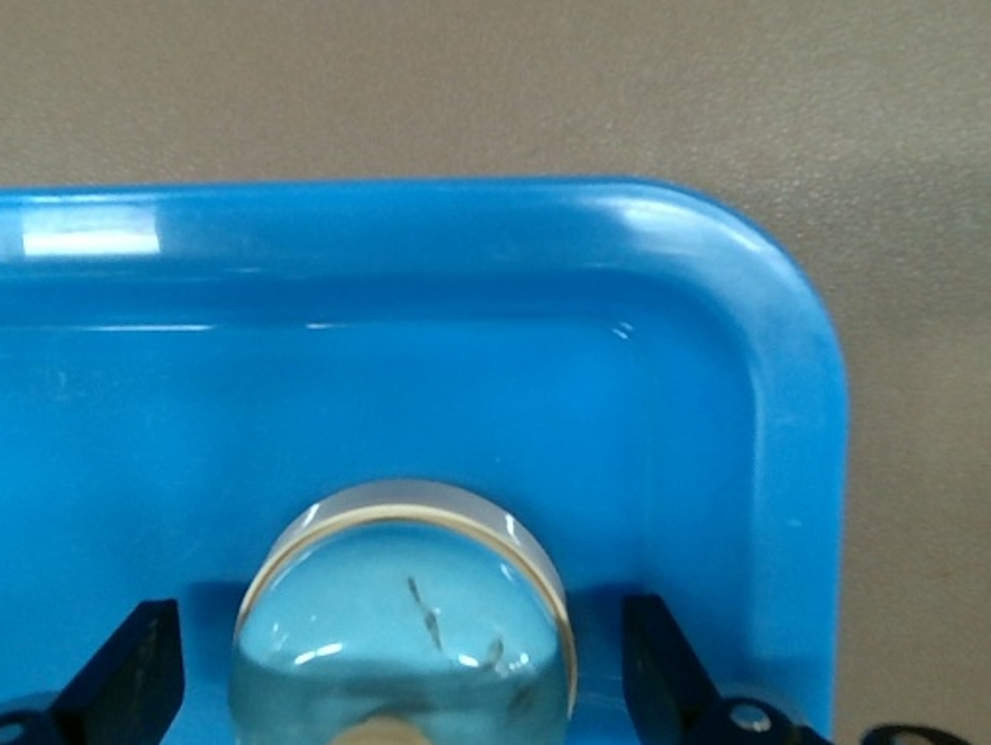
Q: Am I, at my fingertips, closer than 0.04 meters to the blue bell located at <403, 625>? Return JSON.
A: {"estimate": false}
